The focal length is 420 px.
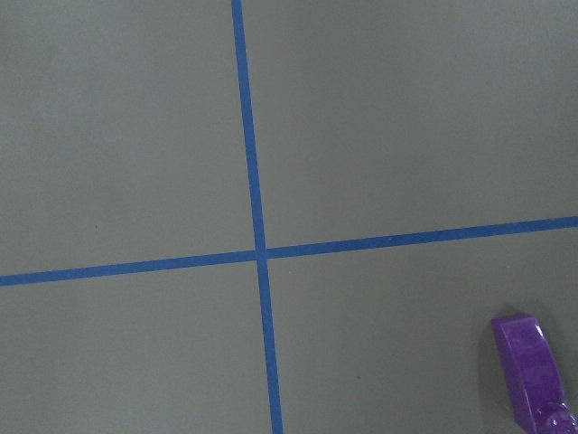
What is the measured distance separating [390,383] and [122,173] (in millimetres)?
322

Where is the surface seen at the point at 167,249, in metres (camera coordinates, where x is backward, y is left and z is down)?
(-0.403, 0.117, 0.028)

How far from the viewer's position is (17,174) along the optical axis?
415 millimetres

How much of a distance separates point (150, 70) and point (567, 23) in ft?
1.316

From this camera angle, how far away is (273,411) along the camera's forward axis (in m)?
0.389

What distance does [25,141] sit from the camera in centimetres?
41.7

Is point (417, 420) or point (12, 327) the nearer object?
point (417, 420)

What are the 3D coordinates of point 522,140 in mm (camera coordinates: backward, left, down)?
(-389, -216, -73)

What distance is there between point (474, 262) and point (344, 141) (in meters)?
0.164

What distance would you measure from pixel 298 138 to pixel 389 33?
0.134m

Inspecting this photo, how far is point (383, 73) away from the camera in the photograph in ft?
1.312

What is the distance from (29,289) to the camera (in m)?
0.408

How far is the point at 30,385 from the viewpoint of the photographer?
403 mm

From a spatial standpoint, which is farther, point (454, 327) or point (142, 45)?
point (142, 45)

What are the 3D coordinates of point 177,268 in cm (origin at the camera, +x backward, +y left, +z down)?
(-40.1, 10.7, 4.7)

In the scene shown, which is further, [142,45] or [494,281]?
[142,45]

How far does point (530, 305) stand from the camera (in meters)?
0.382

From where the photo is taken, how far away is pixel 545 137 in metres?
0.388

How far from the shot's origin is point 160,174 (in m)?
0.407

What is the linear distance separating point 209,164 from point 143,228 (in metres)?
0.089

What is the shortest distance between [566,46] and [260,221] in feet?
1.085
